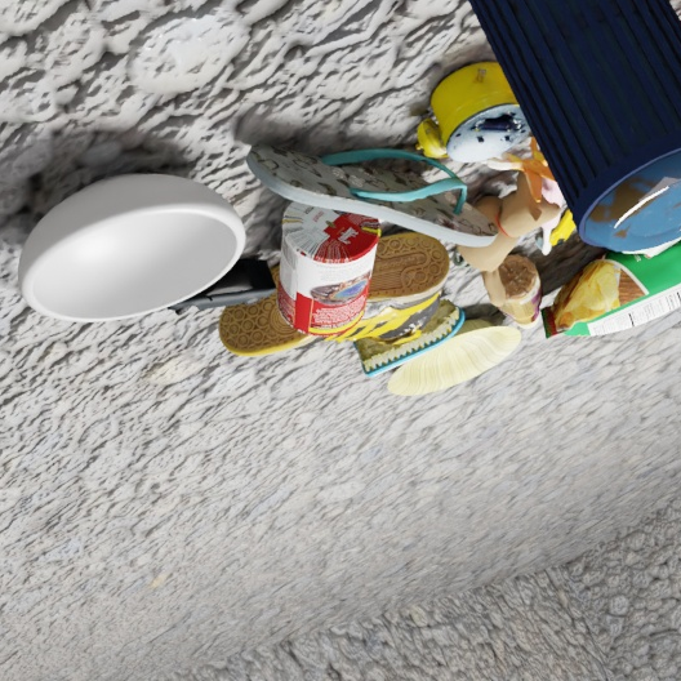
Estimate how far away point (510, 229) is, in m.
1.147
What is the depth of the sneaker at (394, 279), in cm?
122.1
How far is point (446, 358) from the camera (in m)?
1.523
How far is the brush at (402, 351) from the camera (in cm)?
141.5
